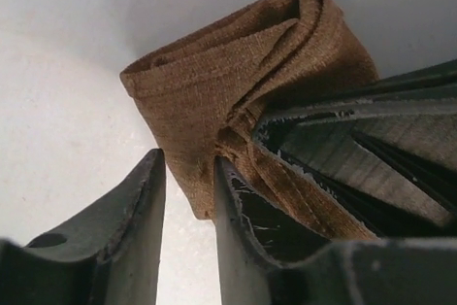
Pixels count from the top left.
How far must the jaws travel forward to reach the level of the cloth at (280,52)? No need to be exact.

Roughly 1 in.

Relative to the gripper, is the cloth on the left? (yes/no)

No

